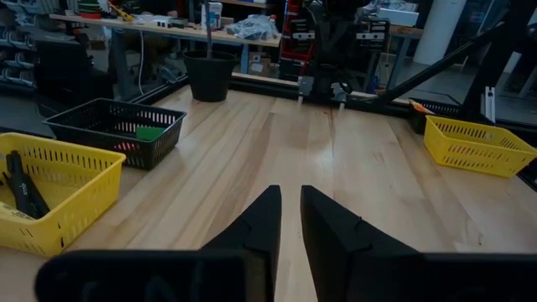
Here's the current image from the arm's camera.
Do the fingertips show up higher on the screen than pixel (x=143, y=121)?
No.
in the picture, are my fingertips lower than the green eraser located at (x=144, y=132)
Yes.
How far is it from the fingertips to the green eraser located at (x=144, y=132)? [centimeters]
38.9 centimeters.
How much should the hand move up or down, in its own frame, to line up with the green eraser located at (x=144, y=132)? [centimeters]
6.1 centimeters down.
